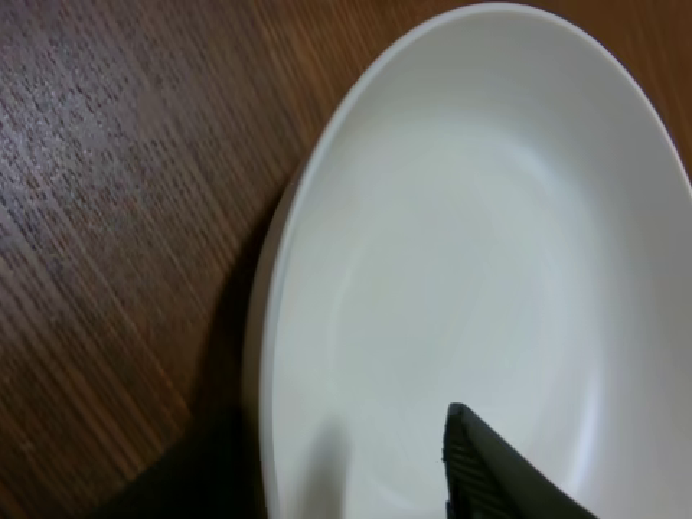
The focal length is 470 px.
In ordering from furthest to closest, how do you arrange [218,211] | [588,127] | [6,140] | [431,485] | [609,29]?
[609,29] > [588,127] > [431,485] > [218,211] > [6,140]

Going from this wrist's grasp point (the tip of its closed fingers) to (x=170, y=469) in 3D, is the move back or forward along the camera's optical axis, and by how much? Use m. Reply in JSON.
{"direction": "back", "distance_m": 0.029}

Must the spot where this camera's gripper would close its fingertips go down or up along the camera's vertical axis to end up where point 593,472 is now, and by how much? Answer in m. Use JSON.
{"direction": "down", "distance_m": 0.053}

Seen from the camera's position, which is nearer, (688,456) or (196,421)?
(196,421)

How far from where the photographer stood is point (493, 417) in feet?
0.55

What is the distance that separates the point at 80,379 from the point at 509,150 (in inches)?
5.93

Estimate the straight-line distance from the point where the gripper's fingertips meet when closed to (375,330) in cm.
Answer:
4.9

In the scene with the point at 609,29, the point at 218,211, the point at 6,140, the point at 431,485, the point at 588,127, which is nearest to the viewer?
the point at 6,140

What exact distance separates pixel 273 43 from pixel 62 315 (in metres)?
0.10

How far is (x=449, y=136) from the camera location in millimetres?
153

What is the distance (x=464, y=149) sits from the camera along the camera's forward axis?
159 millimetres

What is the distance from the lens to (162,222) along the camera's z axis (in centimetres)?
12.1

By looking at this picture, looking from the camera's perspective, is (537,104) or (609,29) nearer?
(537,104)

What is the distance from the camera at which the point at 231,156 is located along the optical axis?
0.13 metres

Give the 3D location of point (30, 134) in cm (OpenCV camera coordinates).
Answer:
(-7.2, -2.9, 10.7)

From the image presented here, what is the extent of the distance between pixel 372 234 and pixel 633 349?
0.449ft

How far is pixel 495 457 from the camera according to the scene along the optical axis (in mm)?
69

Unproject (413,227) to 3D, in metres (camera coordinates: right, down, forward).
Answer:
(0.021, -0.010, 0.149)

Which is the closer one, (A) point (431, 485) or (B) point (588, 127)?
(A) point (431, 485)

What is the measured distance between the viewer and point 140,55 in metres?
0.12

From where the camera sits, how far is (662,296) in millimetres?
191

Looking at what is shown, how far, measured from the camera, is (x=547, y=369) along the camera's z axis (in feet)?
0.61

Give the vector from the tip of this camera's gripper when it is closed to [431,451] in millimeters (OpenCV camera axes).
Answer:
(29, 29, 58)

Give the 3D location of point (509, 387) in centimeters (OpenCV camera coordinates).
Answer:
(6.1, 4.8, 17.5)

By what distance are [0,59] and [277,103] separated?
69 millimetres

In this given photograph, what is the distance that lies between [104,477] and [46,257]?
0.05m
